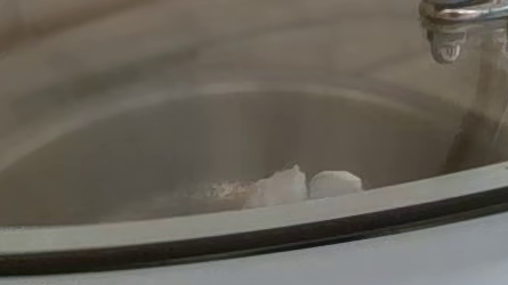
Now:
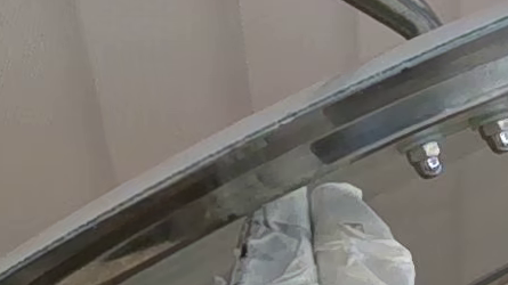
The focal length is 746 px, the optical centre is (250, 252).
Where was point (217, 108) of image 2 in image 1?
out of view
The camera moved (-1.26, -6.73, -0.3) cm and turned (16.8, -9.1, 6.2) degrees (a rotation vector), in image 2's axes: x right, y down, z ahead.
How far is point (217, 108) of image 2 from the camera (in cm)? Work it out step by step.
Same point in image 1: out of view, so can't triangulate
Depth by eye ≈ 38.1 cm
